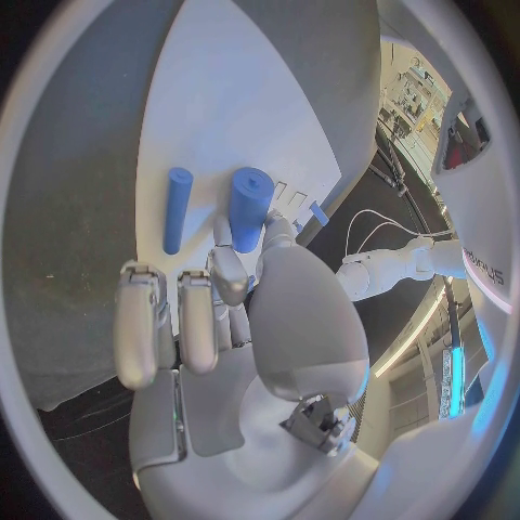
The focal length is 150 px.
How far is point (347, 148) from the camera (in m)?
0.223
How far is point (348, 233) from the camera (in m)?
0.686
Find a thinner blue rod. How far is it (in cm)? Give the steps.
Location: (178, 209)
Opposite edges: (173, 254), (181, 168)
Span in pixels = sqrt((181 - 173)^2 + (254 - 168)^2) = 86 px
Real span ≈ 4.8 cm
Depth = focal length * real span / span in pixels = 150 * 4.8 / 86 = 8.4 cm
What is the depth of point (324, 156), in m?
0.184
